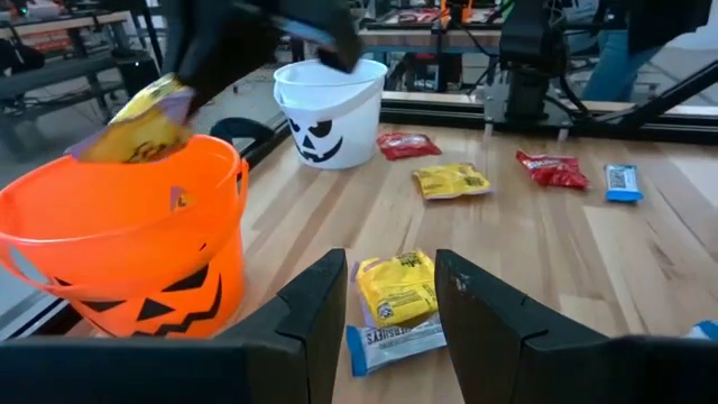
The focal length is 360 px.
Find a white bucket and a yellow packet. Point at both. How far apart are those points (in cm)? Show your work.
White bucket: pixel (328, 99), depth ≈ 42.3 cm
Yellow packet: pixel (452, 180), depth ≈ 43.5 cm
Offset across the image ≈ 17.5 cm
Depth offset = 43.5 - 42.3 = 1.2 cm
Distance = sqrt(offset across the image^2 + depth offset^2) = sqrt(17.5^2 + 1.2^2) = 17.5 cm
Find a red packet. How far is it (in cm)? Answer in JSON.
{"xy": [554, 170], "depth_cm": 43.4}
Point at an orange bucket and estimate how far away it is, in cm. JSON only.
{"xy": [165, 229], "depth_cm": 20.1}
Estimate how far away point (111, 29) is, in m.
3.182
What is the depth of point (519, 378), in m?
0.061
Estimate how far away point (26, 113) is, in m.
2.760
